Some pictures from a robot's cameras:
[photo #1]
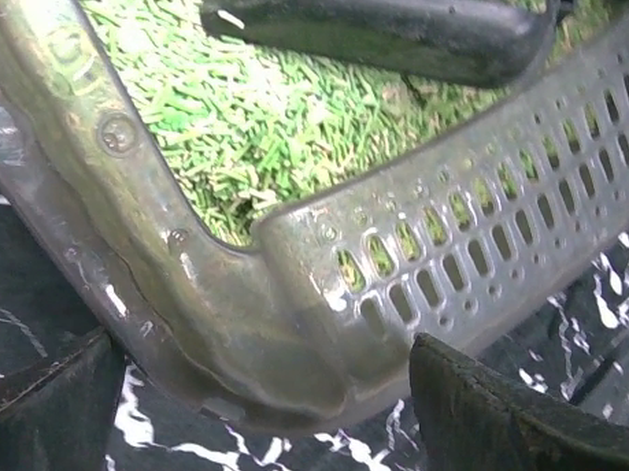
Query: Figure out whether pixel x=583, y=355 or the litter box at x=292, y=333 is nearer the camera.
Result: the litter box at x=292, y=333
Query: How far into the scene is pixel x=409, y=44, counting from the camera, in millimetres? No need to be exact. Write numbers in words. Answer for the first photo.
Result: one hundred fifty-nine millimetres
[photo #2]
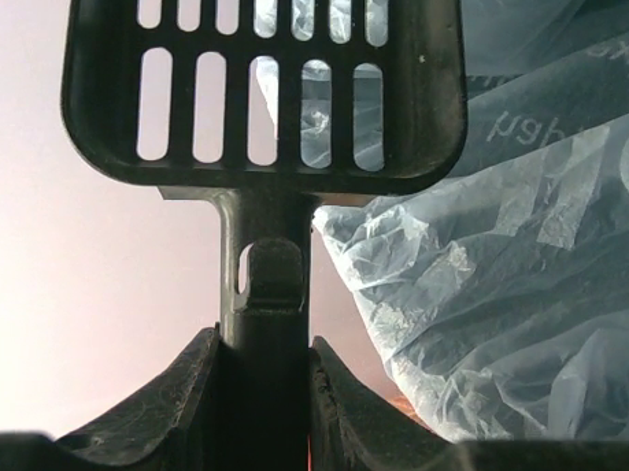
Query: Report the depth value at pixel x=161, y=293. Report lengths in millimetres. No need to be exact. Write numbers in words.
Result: six hundred thirty-one millimetres
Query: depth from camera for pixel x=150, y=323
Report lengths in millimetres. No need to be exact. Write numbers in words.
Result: six hundred forty-two millimetres
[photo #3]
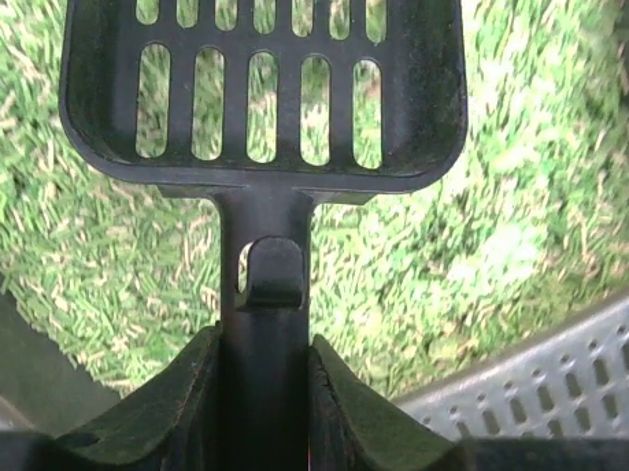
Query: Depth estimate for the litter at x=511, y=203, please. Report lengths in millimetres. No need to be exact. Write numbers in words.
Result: two hundred four millimetres
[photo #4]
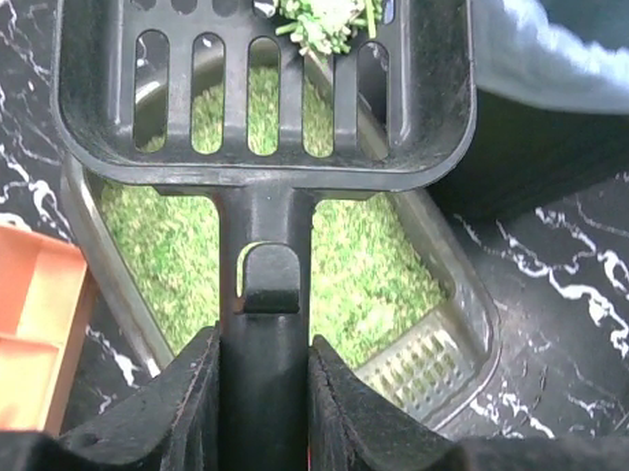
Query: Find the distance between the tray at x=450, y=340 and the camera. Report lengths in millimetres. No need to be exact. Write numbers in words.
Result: four hundred fourteen millimetres
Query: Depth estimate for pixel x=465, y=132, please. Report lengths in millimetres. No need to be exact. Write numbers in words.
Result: one hundred thirty-two millimetres
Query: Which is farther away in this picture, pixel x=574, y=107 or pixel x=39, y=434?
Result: pixel x=574, y=107
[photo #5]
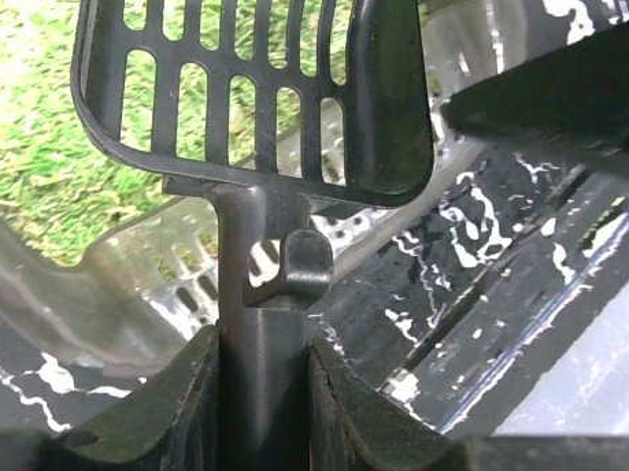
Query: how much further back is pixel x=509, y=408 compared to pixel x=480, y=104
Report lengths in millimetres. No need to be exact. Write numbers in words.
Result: two hundred eighty-eight millimetres
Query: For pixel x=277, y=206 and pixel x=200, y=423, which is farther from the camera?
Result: pixel x=277, y=206
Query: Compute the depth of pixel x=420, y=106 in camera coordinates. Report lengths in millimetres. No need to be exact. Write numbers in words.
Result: one hundred sixty millimetres
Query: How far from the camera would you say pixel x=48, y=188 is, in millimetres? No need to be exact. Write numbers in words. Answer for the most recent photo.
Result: two hundred twenty-one millimetres
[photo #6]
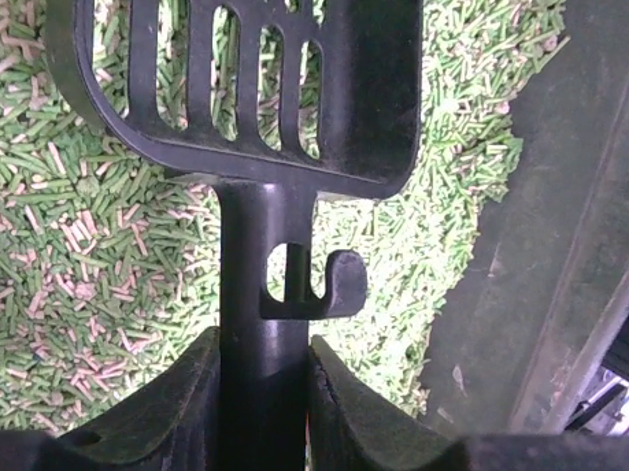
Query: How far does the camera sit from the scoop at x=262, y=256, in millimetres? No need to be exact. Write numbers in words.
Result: one hundred twenty-two millimetres
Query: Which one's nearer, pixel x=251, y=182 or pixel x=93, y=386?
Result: pixel x=251, y=182
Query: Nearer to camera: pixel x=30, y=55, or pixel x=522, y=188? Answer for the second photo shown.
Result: pixel x=522, y=188
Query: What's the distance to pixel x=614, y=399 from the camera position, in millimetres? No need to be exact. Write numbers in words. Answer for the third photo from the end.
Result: four hundred ninety millimetres
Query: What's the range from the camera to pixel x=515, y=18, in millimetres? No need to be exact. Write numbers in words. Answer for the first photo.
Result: one hundred fifty-nine millimetres
